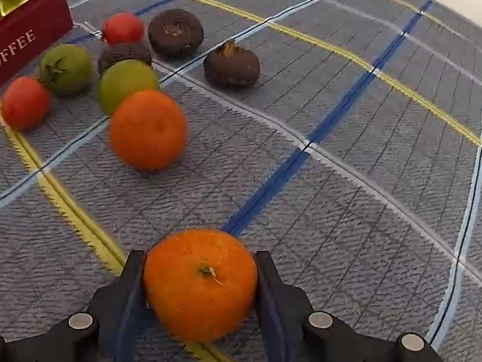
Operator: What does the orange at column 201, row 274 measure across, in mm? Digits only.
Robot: 37
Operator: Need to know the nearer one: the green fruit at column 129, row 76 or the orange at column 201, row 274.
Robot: orange
